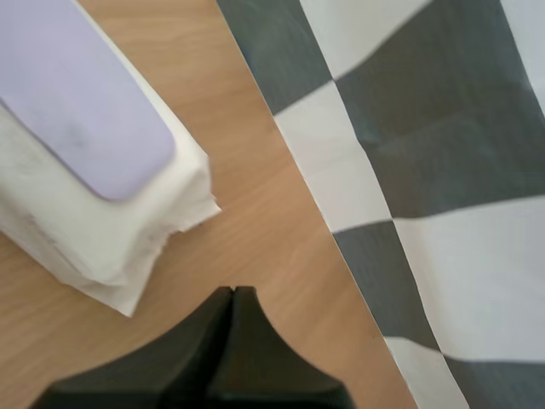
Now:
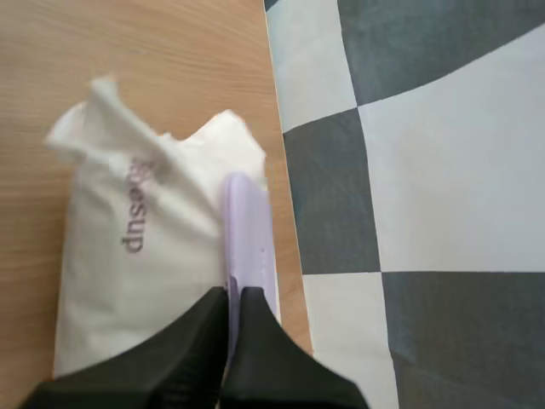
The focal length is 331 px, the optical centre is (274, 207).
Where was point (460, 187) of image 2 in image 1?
out of view
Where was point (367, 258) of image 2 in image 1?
[319, 72]
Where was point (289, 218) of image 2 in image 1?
[245, 70]
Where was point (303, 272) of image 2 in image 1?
[273, 113]
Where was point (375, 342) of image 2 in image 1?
[347, 143]
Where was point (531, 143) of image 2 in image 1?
out of view
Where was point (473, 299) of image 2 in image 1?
[403, 54]
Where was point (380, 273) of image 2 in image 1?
[333, 81]
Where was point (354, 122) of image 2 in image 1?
out of view
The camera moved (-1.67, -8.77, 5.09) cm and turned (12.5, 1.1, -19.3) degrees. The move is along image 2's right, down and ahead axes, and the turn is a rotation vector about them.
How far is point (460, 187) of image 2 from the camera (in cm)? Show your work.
In image 1: out of view, so can't triangulate
Depth: about 23.8 cm
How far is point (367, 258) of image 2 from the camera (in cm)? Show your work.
In image 1: (319, 72)
Lens distortion: small
Without the rotation = (319, 72) rotated by (-12.5, -1.1, 19.3) degrees = (338, 169)
Disparity in y = 169 - 258 = -89 px
Pixels from centre = 169 - 207 = -38 px
Depth = (focal length * move down - pixels from centre * move ahead) / disparity = (331 * (-8.77) - (-38) * 5.09) / (-89) = (-2902.87 - (-193.42)) / (-89) = -2709.45 / (-89) = 30.4 cm
